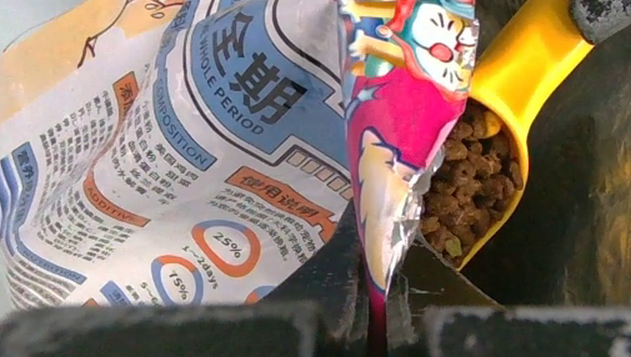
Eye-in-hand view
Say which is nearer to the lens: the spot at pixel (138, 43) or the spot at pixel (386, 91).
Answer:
The spot at pixel (386, 91) is in front.
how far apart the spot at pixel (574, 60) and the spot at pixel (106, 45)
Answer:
Straight line: 16.2cm.
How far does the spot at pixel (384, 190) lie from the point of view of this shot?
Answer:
The camera is 9.4cm from the spot at pixel (384, 190).
